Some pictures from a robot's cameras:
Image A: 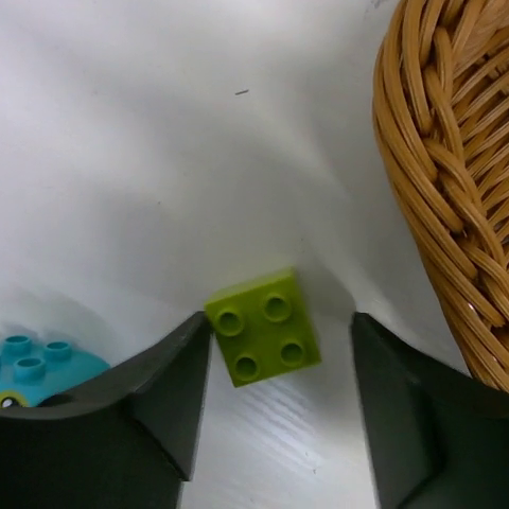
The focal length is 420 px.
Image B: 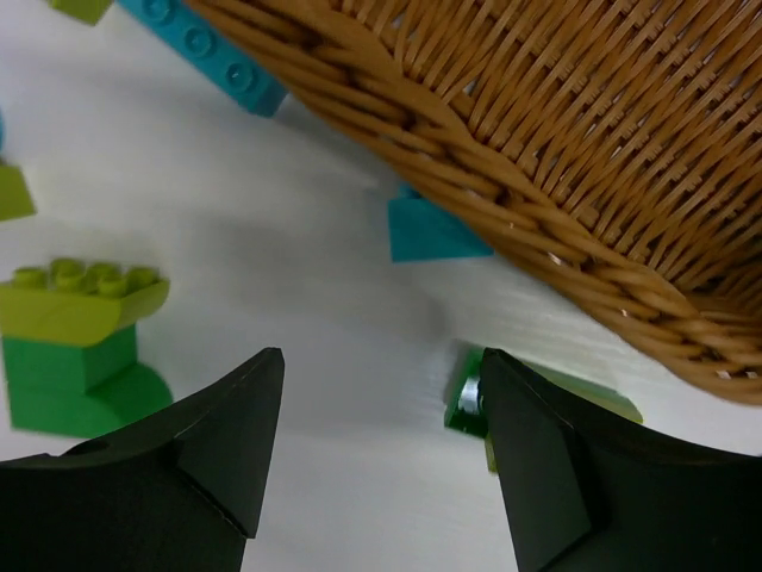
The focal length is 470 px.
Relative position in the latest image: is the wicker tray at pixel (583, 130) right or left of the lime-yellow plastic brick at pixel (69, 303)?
Right
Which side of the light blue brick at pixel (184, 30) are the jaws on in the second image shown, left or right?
Right
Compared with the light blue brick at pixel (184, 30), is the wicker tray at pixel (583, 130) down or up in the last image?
Down
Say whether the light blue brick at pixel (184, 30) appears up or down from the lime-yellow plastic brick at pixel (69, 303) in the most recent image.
Up
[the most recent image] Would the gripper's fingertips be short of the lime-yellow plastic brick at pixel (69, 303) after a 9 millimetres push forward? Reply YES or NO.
YES
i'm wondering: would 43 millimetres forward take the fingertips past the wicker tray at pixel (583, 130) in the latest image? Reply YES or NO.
NO
